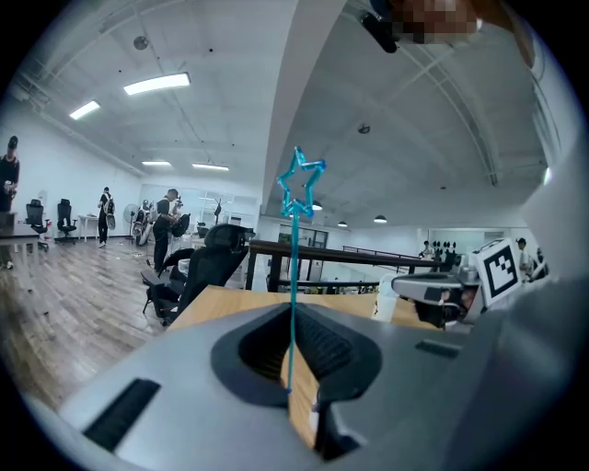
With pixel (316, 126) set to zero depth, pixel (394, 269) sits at 276 cm.
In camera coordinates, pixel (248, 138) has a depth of 344 cm.
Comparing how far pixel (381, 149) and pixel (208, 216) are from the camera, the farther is pixel (208, 216).
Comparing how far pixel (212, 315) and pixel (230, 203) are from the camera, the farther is pixel (230, 203).
